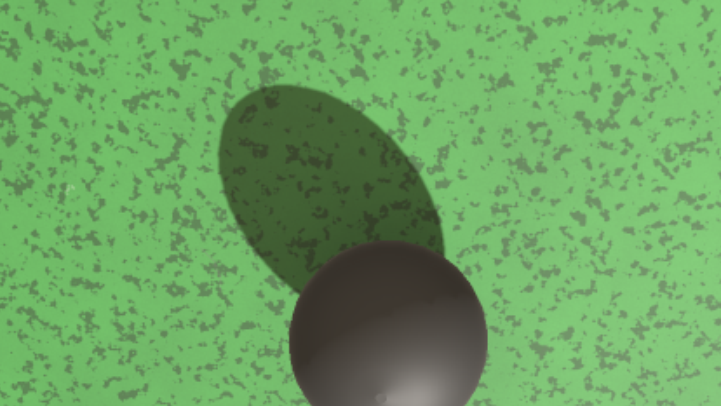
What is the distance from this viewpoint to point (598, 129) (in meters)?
0.253

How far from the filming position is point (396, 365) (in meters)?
0.228

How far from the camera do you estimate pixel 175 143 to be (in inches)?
10.48

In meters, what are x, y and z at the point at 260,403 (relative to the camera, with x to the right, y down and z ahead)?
(-0.031, 0.061, 0.298)

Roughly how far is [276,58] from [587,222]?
0.097 meters

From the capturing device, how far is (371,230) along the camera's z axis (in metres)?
0.271

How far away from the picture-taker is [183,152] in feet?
0.876

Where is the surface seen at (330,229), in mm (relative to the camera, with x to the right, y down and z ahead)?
(-9, 7, 272)

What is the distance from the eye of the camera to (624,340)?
0.278 m

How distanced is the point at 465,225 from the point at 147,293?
0.096m

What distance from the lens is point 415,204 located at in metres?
0.267

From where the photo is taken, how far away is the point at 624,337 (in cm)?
27.8
